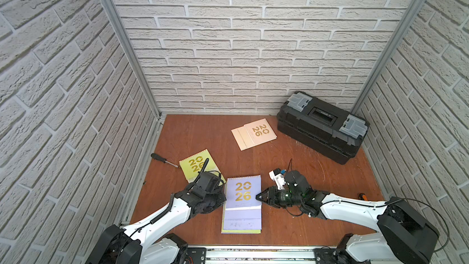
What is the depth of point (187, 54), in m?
0.98
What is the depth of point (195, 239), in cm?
80.5
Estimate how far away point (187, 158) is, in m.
1.03
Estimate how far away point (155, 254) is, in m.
0.55
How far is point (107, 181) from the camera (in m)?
0.82
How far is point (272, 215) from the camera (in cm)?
86.4
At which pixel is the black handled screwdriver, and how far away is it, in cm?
(160, 158), 103.1 cm
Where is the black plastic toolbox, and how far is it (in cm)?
(339, 135), 92.2 cm
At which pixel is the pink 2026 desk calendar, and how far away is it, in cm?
(246, 136), 112.1 cm
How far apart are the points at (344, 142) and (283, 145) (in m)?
0.30
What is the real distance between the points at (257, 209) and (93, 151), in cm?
64.9
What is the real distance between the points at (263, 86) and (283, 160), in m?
0.42
